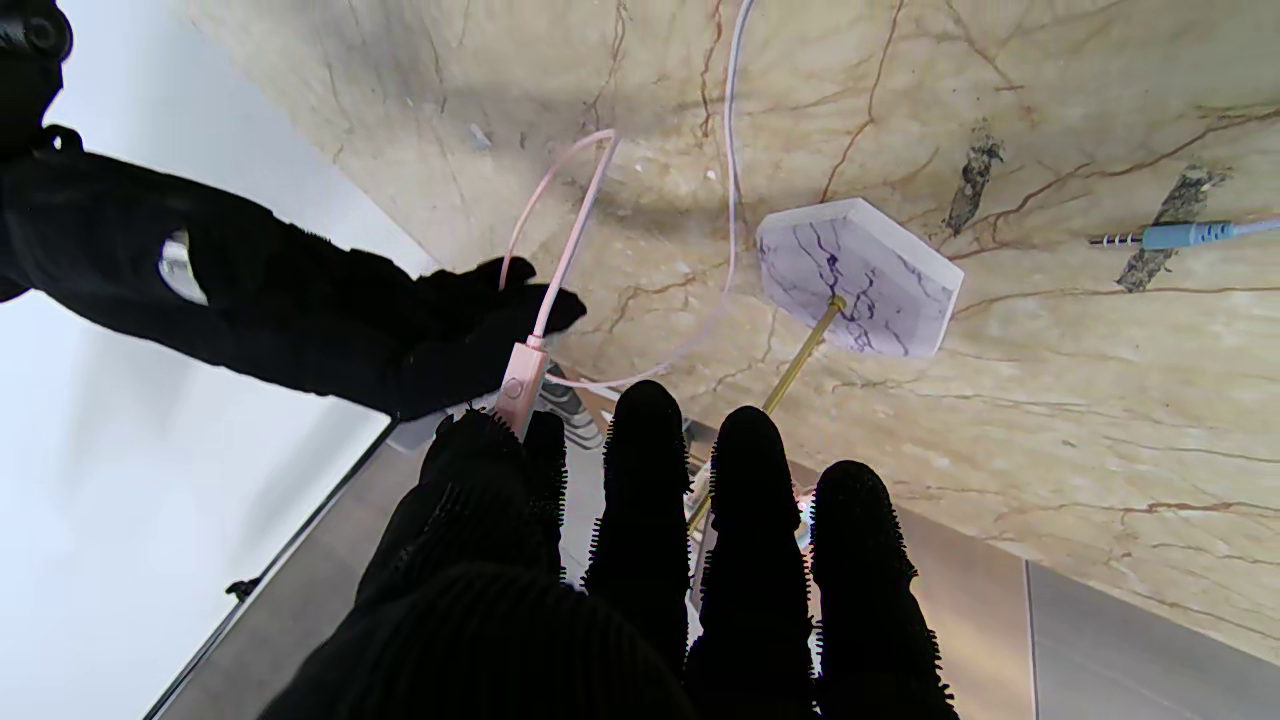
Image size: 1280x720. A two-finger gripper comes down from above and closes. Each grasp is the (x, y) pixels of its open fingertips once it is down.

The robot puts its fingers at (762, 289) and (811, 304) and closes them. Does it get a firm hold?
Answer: No

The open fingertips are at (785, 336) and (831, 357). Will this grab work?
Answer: Yes

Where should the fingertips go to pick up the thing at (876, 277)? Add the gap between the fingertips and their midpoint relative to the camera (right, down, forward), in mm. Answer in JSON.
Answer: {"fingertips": [[787, 324], [839, 354]], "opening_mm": 26, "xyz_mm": [84, -18, 243]}

